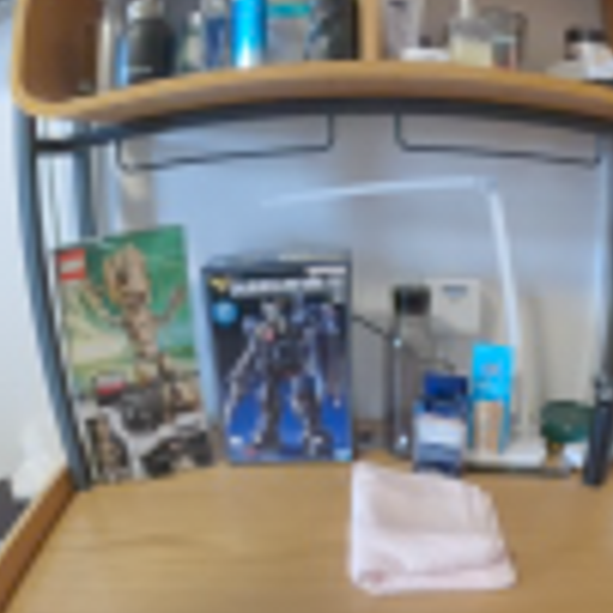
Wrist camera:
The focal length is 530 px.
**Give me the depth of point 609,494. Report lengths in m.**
Estimated at 0.629 meters.

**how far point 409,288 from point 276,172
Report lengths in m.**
It's about 0.296 meters.

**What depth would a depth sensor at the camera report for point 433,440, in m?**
It's about 0.701 meters away.

